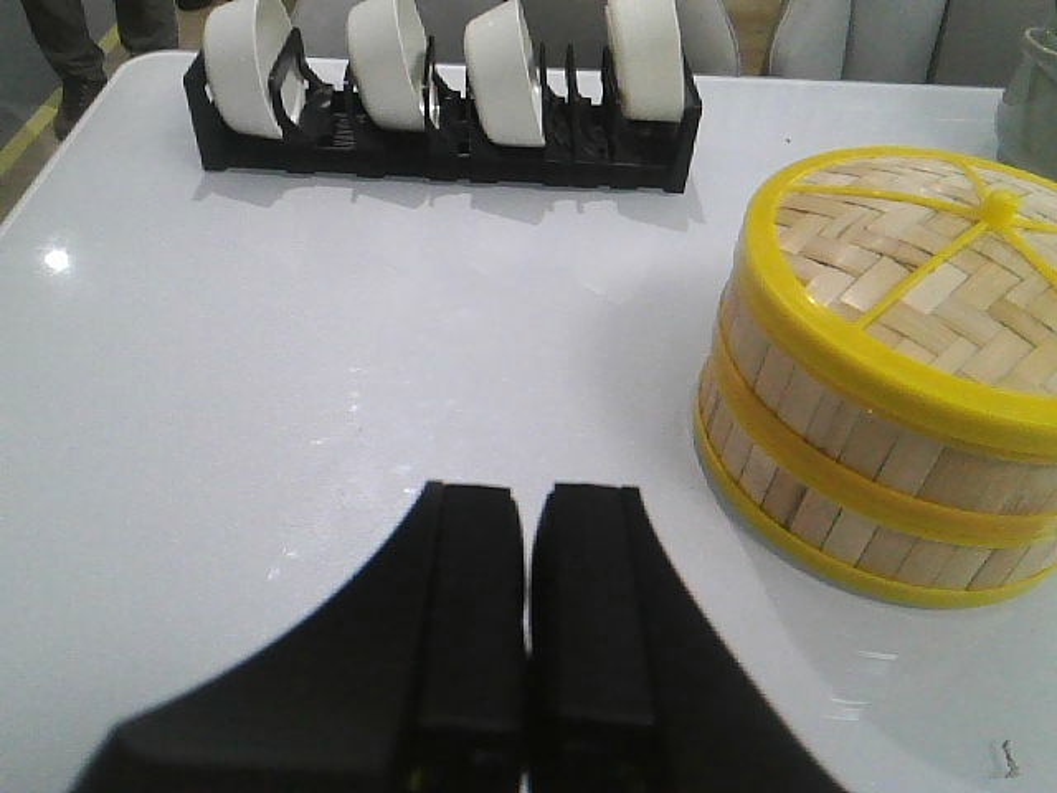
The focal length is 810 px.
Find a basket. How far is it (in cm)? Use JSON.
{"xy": [876, 412], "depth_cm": 34.8}
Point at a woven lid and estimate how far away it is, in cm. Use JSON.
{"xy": [897, 271], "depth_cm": 36.6}
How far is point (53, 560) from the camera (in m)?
0.407
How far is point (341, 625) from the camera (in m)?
0.079
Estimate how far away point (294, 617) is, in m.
0.393
